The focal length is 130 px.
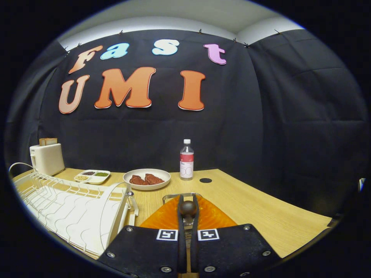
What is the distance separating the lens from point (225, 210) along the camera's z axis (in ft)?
0.829

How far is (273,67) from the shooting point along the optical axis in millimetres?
622

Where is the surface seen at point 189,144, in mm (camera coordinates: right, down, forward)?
(15, 28, 509)

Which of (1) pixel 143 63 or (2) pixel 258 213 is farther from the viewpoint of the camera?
(1) pixel 143 63

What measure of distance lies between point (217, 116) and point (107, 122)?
2.041 ft

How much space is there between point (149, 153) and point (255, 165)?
664 mm

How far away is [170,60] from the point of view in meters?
0.650

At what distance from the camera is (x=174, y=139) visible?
0.663 m

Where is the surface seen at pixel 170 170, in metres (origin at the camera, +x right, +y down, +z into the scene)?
(-0.084, 0.193, 0.657)

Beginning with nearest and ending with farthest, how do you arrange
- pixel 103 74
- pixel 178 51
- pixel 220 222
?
pixel 220 222 → pixel 103 74 → pixel 178 51

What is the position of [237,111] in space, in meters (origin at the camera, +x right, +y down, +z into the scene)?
(0.325, -0.201, 0.731)

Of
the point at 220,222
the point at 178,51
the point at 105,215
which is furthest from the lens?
the point at 178,51

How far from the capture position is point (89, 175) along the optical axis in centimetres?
39.4

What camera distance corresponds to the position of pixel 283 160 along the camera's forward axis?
0.617 m

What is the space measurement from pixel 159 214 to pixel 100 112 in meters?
0.699

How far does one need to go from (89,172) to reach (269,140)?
1.055m

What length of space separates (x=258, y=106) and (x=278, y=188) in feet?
2.135

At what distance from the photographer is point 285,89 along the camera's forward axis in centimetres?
58.9

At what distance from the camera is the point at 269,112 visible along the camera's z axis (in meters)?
0.709

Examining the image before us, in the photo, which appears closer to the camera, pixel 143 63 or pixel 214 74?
pixel 143 63

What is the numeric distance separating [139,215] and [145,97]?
2.032ft

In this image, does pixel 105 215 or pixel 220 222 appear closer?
pixel 220 222

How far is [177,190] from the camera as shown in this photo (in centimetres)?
39.1
